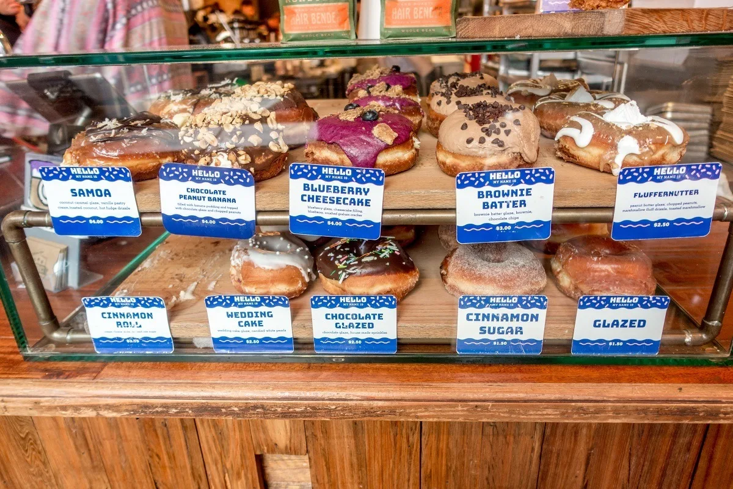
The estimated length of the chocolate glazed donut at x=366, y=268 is 0.09 metres.
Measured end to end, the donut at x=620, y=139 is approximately 0.11 metres.
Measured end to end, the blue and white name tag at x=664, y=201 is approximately 0.08 metres.
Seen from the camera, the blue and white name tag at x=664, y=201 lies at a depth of 0.45 metres.
